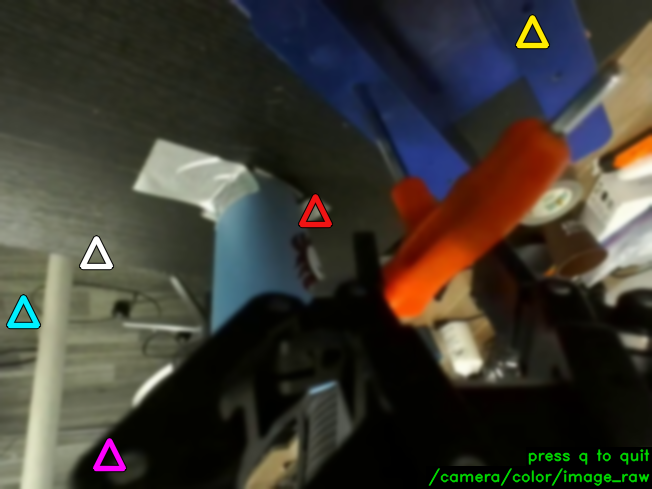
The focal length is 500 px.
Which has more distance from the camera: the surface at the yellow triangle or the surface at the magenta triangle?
the surface at the yellow triangle
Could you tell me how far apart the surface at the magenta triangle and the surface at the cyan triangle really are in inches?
92.8 inches
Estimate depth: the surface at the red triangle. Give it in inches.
15.4 inches
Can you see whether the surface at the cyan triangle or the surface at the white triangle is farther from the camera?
the surface at the cyan triangle
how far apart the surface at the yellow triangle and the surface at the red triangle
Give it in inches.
8.8 inches
